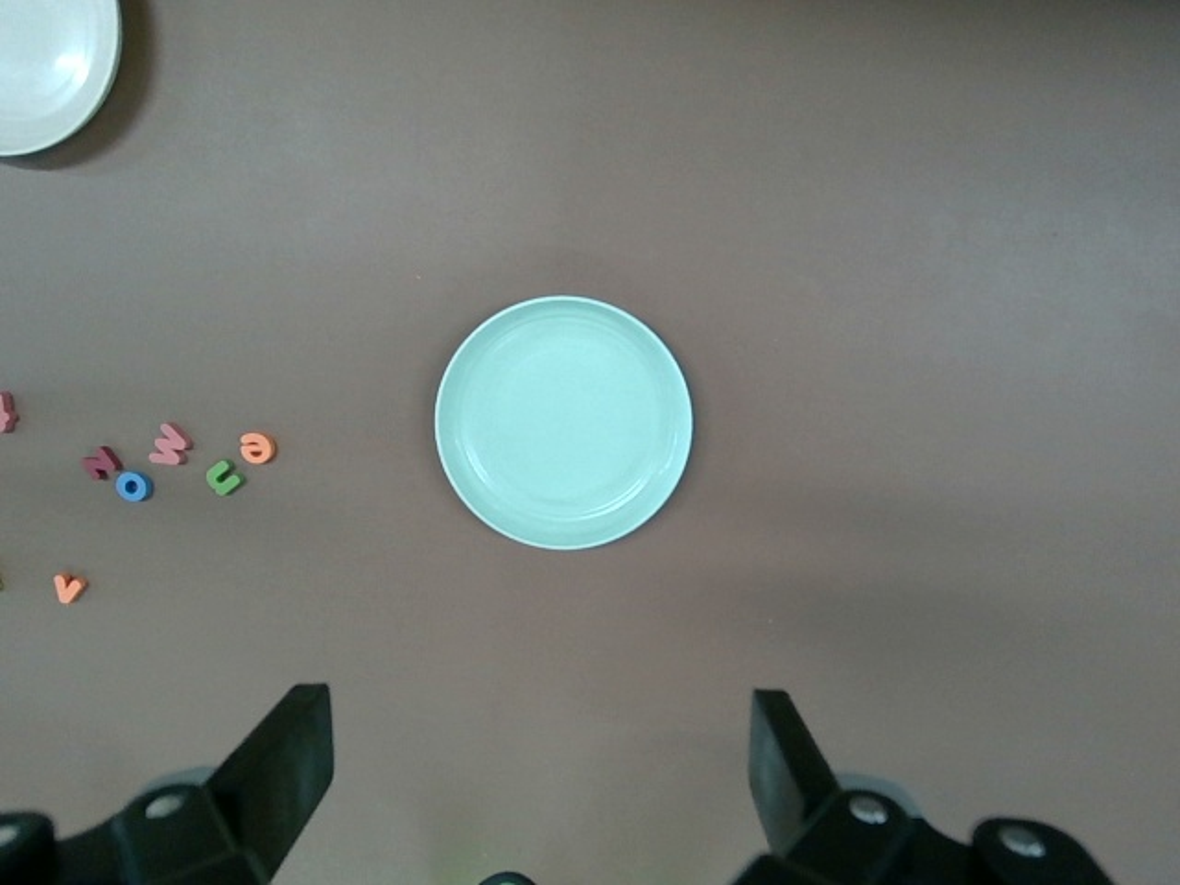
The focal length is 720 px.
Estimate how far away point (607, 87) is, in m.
0.525
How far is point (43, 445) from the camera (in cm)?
59.0
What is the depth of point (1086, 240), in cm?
53.8
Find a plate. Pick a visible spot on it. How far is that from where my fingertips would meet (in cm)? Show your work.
Where the fingertips would meet: at (547, 705), depth ~ 16.4 cm
Plate: at (563, 410), depth ~ 56.9 cm
Forward = object depth - fingertip depth = 56.9 - 16.4 = 40.5 cm
Right of the fingertips ~ -1.4 cm
Down from the fingertips ~ -8.8 cm
Distance = sqrt(forward**2 + right**2 + down**2) = sqrt(40.5**2 + (-1.4)**2 + (-8.8)**2) = 41.5 cm
